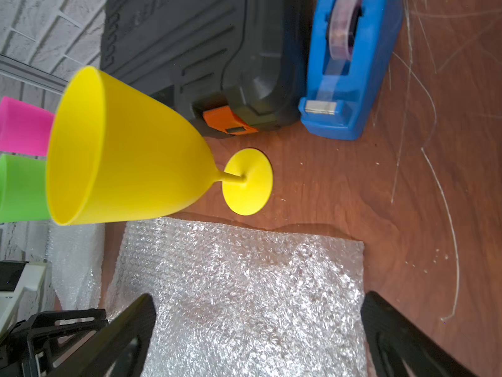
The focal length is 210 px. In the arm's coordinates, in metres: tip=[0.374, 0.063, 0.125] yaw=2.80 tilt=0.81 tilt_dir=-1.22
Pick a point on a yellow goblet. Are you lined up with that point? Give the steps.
Yellow goblet: pixel (132, 165)
Spot straight below the gripper: (333, 262)
Error right in the picture ≈ -0.057 m
Error up in the picture ≈ 0.061 m
Picture right, in the arm's axes = (cos(yaw), sin(yaw)) = (cos(2.80), sin(2.80)) = (-0.942, 0.335)
Picture up, in the arm's axes = (-sin(yaw), cos(yaw)) = (-0.335, -0.942)
Move = error right · picture right + error up · picture up = -0.057 · (-0.942, 0.335) + 0.061 · (-0.335, -0.942) = (0.033, -0.077) m
Target = tip + move = (0.374, 0.063) + (0.033, -0.077) = (0.407, -0.014) m
Length of the move = √(0.033² + (-0.077)²) = 0.084 m
Lined up (within 0.02 m)? 0.084 ≥ 0.02, so no
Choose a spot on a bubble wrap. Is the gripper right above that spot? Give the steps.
Bubble wrap: pixel (258, 296)
Spot straight below the gripper: (333, 262)
Error right in the picture ≈ -0.082 m
Error up in the picture ≈ -0.043 m
Picture right, in the arm's axes = (cos(yaw), sin(yaw)) = (cos(2.80), sin(2.80)) = (-0.942, 0.335)
Picture up, in the arm's axes = (-sin(yaw), cos(yaw)) = (-0.335, -0.942)
Move = error right · picture right + error up · picture up = -0.082 · (-0.942, 0.335) + (-0.043) · (-0.335, -0.942) = (0.092, 0.013) m
Target = tip + move = (0.374, 0.063) + (0.092, 0.013) = (0.466, 0.076) m
Length of the move = √(0.092² + 0.013²) = 0.093 m
Lined up (within 0.02 m)? 0.093 ≥ 0.02, so no
